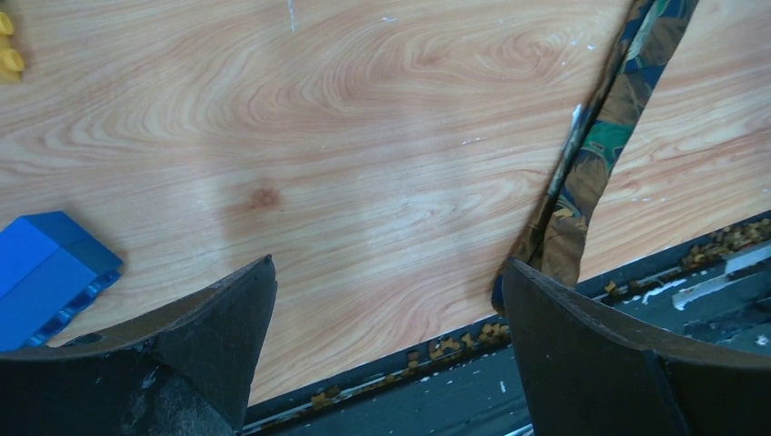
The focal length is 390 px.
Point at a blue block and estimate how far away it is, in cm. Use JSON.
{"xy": [60, 267], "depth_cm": 17.0}
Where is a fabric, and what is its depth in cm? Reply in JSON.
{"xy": [553, 240], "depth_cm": 24.7}
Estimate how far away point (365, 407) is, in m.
0.250
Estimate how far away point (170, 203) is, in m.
0.208
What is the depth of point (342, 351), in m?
0.241
